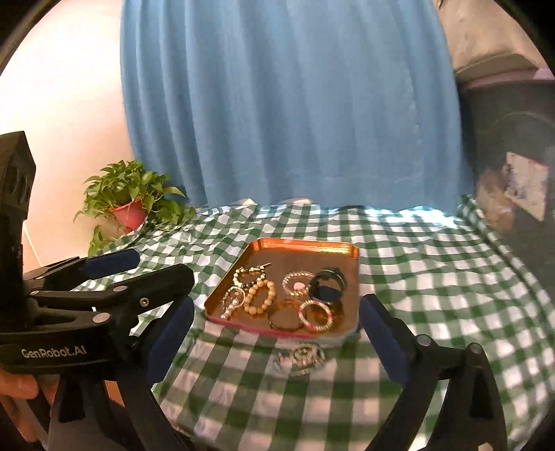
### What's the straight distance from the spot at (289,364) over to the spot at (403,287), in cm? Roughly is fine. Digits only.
23

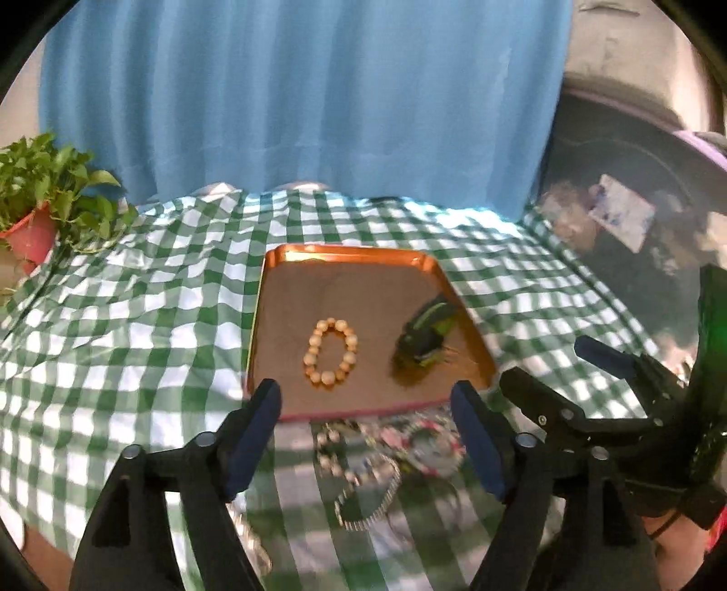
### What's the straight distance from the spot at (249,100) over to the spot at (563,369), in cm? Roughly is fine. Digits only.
68

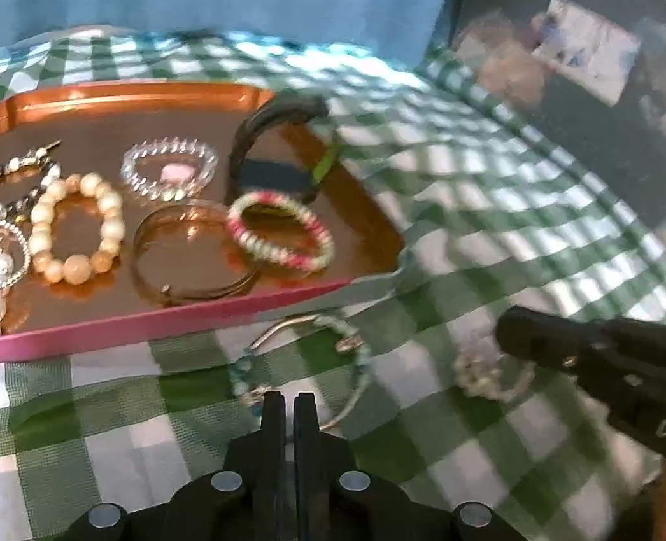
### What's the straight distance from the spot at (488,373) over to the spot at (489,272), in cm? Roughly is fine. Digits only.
8

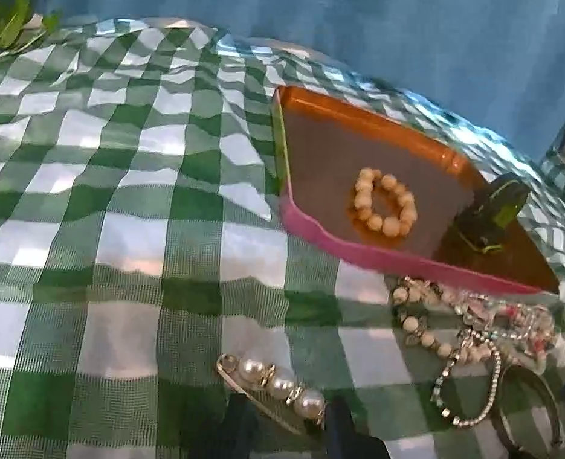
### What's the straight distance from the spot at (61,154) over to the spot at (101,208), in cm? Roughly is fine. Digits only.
7

